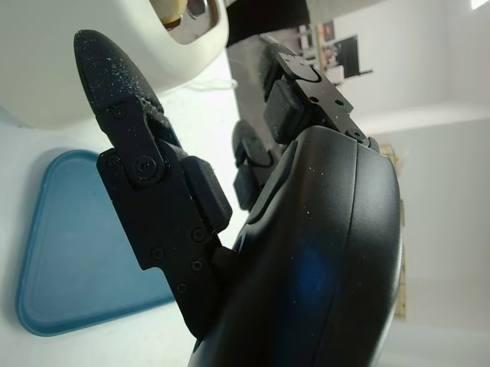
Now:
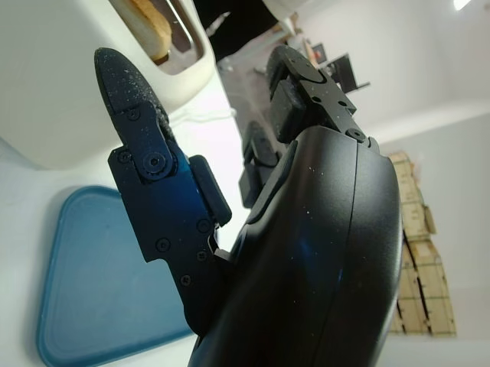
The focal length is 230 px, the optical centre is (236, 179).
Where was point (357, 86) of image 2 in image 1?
[360, 72]
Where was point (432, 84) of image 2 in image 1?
[433, 82]
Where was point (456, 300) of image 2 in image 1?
[411, 288]
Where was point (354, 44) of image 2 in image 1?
[364, 27]
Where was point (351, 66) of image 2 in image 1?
[357, 50]
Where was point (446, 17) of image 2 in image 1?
[460, 14]
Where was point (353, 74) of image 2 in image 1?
[358, 58]
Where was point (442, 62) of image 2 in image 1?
[446, 60]
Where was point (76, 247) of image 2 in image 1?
[60, 213]
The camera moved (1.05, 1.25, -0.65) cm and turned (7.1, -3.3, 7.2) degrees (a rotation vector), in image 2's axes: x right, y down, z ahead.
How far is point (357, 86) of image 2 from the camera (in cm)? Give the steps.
In image 1: (360, 72)
Lens distortion: small
Without the rotation = (360, 72) rotated by (-7.1, 3.3, -7.2) degrees = (358, 87)
Parallax in x = 358 - 357 = 1 px, too small to triangulate
Estimated depth ≈ 304.0 cm
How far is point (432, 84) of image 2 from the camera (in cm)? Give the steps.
In image 1: (433, 82)
Lens distortion: small
Without the rotation = (433, 82) rotated by (-7.1, 3.3, -7.2) degrees = (434, 86)
Parallax in x = 434 - 432 = 2 px, too small to triangulate
Estimated depth ≈ 271.3 cm
